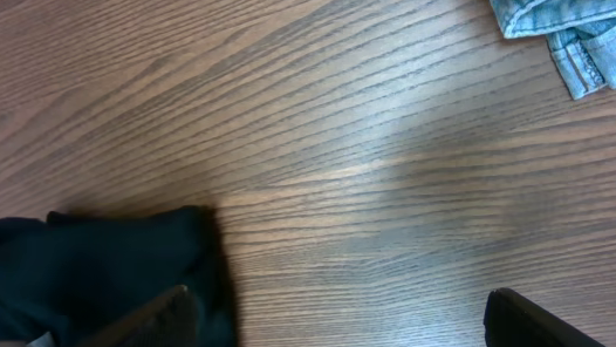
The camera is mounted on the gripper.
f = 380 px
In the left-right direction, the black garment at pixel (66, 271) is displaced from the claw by 23.6 cm left.
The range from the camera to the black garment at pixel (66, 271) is 32.2 cm.
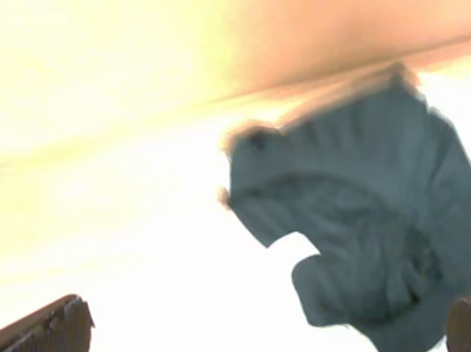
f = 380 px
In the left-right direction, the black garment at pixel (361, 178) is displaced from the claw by 6.9 cm right.
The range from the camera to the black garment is 28.6 cm.
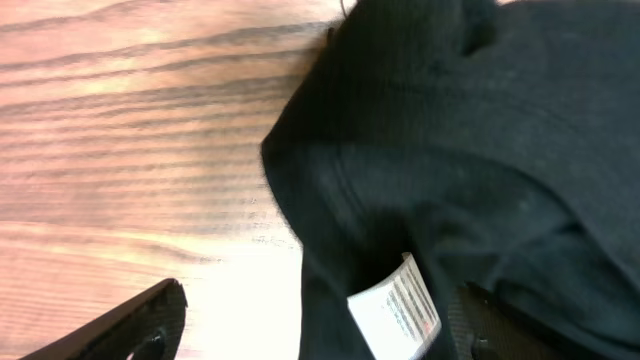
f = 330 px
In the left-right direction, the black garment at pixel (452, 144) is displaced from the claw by 6.4 cm right.
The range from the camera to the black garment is 15.4 cm.
